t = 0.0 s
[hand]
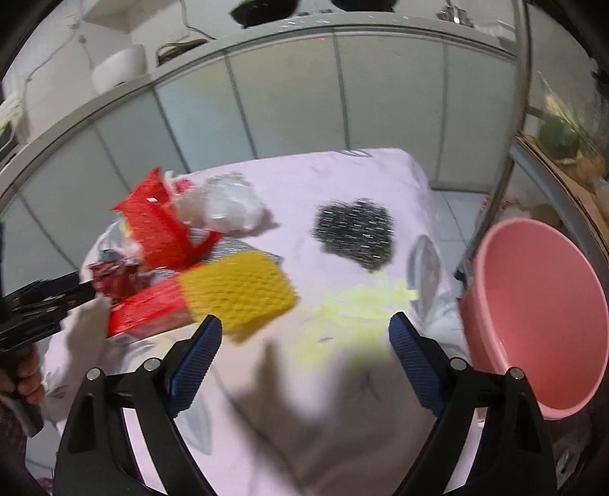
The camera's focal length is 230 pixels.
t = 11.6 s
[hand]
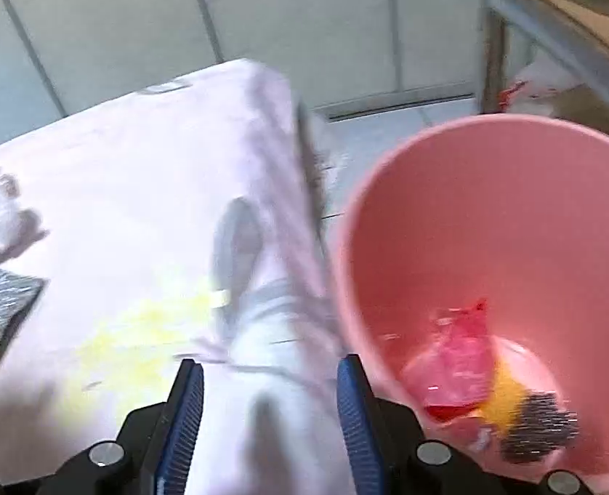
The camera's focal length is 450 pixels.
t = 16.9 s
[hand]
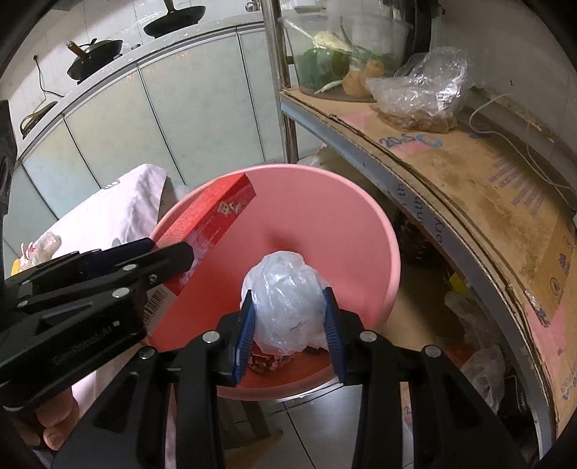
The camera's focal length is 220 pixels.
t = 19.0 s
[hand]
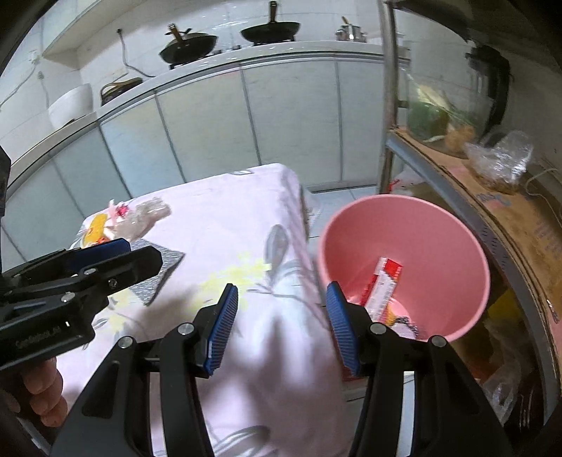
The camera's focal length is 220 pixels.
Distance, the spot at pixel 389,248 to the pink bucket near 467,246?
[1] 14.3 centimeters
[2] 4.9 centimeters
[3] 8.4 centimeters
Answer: 1
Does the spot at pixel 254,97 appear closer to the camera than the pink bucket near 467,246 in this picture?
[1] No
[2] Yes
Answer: 1
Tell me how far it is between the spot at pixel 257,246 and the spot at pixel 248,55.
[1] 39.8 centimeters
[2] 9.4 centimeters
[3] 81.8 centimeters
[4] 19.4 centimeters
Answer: 3
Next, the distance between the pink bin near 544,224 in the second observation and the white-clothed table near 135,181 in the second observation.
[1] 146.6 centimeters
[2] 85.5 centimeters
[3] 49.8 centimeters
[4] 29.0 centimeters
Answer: 4
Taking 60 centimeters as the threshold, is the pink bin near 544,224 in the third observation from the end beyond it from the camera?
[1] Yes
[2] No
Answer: 2
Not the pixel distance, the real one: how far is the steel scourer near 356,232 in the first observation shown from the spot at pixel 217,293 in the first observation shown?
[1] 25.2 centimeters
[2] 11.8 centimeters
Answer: 2
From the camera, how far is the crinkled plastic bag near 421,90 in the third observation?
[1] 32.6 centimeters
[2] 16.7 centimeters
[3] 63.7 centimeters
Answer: 2
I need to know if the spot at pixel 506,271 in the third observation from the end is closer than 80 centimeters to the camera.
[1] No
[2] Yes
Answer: 2
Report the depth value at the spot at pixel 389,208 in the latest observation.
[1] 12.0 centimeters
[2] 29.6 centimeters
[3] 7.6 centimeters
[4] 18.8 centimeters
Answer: 2
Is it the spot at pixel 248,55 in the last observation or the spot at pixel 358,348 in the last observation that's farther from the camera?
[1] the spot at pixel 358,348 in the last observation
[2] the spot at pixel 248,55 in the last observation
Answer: 2
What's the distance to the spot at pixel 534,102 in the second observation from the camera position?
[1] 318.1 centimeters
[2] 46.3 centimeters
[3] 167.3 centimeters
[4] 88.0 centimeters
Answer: 2
